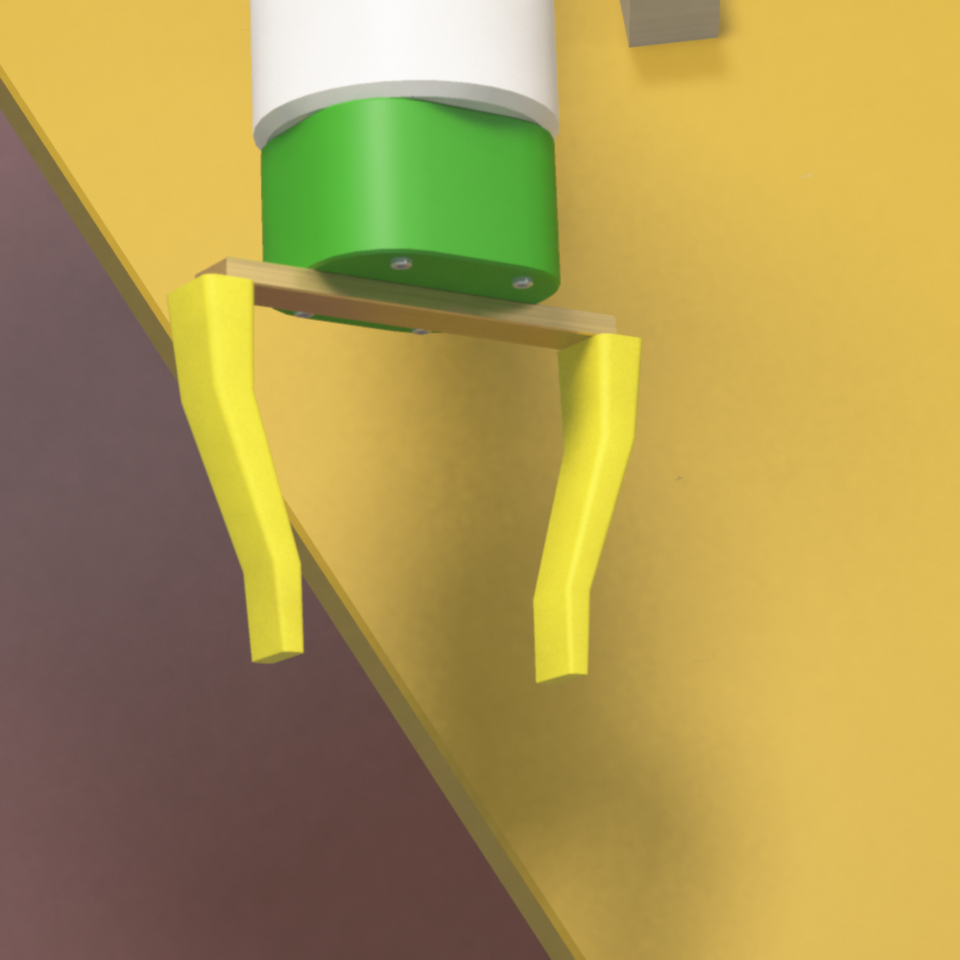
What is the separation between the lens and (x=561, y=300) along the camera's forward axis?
982 mm

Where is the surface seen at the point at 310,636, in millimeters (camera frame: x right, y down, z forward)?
(-102, 95, 1884)

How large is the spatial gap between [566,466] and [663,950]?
160 millimetres

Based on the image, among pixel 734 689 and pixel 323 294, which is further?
pixel 734 689

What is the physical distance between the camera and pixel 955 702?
0.899 metres

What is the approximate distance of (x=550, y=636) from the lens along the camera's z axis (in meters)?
0.754

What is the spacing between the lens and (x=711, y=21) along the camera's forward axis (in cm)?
103.3

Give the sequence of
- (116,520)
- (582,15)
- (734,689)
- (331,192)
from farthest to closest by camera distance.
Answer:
(116,520) → (582,15) → (734,689) → (331,192)

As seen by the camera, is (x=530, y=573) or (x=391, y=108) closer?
(x=391, y=108)

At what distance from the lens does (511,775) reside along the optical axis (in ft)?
2.919

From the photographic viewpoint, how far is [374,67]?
72.7 centimetres

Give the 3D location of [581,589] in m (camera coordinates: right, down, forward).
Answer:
(0.024, 0.026, 0.752)

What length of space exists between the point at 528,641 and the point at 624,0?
0.242 meters

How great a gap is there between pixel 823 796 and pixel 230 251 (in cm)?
26.5

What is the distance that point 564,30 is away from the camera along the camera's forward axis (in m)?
1.043

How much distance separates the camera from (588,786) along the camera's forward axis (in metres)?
0.887

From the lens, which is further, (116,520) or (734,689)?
(116,520)

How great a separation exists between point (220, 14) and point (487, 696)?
0.279m

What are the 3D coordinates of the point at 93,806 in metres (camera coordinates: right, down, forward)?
(-0.226, 0.191, 1.825)

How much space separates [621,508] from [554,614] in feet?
0.617

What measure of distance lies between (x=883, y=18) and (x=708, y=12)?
0.061m

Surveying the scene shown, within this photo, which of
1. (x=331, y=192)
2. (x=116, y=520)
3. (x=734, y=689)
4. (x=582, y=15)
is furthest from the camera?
(x=116, y=520)

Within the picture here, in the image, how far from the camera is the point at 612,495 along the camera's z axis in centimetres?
76.2
